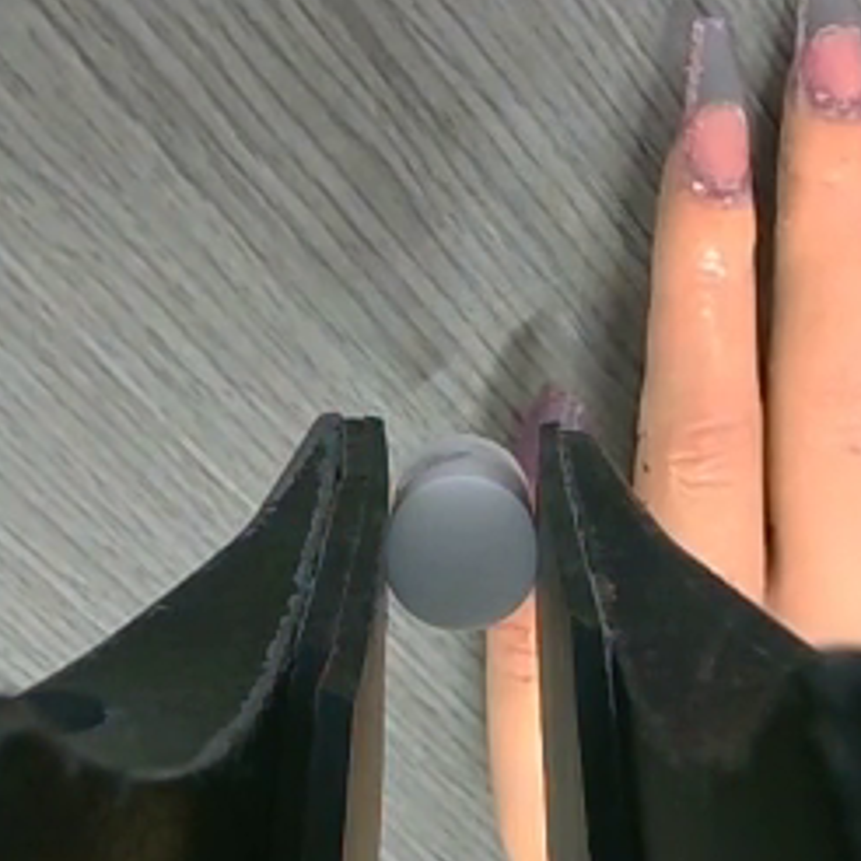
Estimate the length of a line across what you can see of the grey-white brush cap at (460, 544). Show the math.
Physical size ≈ 2.0 cm
Edges: (460, 439), (460, 628)
Size in pixels = 628 - 439 = 189 px
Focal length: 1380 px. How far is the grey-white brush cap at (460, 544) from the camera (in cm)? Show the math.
Depth = focal length * physical size / size in pixels = 1380 * 2.0 / 189 = 14.6 cm
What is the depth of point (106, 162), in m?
0.18
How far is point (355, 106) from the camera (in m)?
0.19
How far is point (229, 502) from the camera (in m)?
0.20
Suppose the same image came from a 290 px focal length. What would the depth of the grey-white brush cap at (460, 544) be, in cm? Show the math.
Depth = focal length * physical size / size in pixels = 290 * 2.0 / 189 = 3.1 cm
